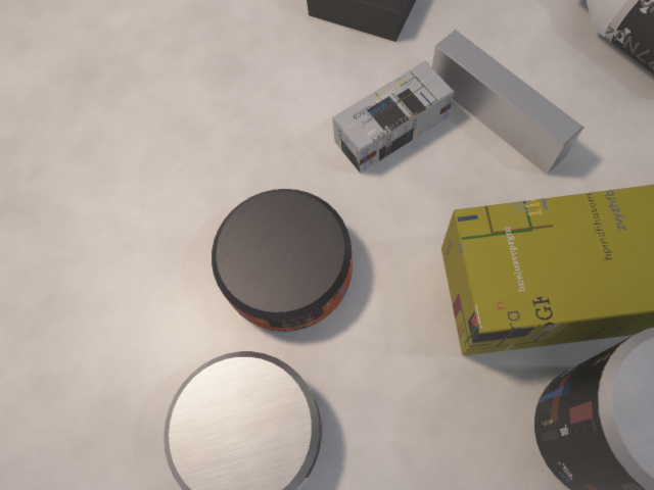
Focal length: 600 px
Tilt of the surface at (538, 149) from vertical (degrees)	0
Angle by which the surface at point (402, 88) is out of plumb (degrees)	90
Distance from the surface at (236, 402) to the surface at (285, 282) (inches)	2.9
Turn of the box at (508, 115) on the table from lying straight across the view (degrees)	48
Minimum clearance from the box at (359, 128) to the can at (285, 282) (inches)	1.6
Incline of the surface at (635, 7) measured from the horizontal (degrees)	46
